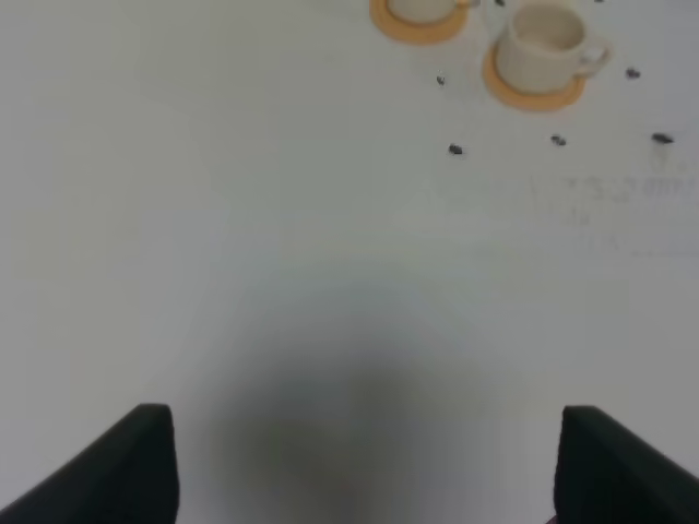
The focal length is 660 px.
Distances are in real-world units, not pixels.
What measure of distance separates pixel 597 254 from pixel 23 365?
0.310 meters

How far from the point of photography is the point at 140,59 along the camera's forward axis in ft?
1.518

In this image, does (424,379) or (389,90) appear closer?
(424,379)

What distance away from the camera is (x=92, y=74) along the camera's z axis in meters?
0.452

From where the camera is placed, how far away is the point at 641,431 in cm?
31.9

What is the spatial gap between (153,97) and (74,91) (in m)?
0.052

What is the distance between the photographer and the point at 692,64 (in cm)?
47.1

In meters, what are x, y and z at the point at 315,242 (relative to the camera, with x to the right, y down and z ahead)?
(-0.019, -0.009, 0.378)

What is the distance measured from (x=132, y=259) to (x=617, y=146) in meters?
0.304

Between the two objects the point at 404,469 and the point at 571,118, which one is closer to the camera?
the point at 404,469

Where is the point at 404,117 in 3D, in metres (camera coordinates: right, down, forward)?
(0.037, -0.092, 0.436)

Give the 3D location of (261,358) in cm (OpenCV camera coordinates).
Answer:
(-4.4, 5.1, 33.6)

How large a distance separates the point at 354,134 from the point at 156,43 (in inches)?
6.43

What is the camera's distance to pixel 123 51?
46.7cm

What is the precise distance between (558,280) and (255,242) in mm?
170

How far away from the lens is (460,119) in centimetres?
43.6

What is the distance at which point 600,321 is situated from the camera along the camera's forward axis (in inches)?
13.91

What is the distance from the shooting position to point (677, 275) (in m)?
0.370

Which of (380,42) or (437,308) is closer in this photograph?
(437,308)

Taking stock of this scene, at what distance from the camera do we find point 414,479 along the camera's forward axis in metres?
0.304

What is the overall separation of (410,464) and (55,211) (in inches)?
9.66
